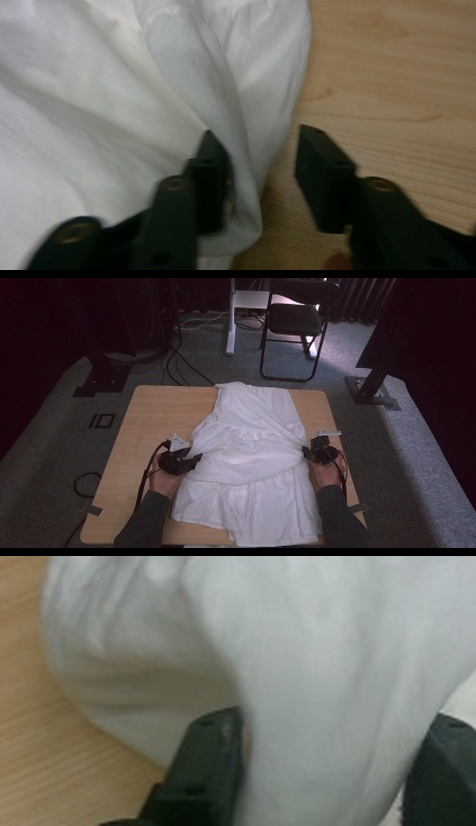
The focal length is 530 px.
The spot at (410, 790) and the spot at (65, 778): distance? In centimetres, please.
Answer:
11.8 centimetres.
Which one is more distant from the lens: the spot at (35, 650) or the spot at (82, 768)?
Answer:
The spot at (35, 650).
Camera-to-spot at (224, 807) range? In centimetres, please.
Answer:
7.9 centimetres.
